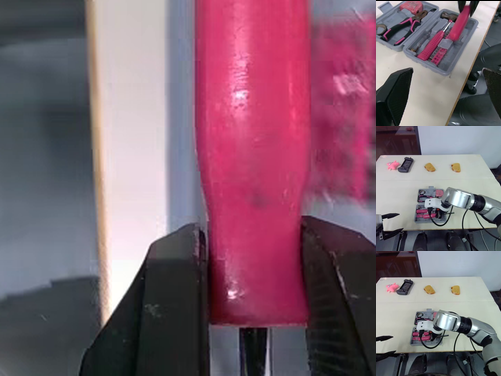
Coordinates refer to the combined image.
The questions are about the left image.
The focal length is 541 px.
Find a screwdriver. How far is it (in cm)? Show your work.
Pixel: (254, 69)
Edge pixels: (205, 193), (301, 193)
Apparent size = 301 − 205 = 96 px
True size ≈ 1.6 cm
Depth = focal length × true size / apparent size = 541 × 1.6 / 96 = 9.0 cm
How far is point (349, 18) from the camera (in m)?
0.136
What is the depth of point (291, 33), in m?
0.087
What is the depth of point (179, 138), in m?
0.155
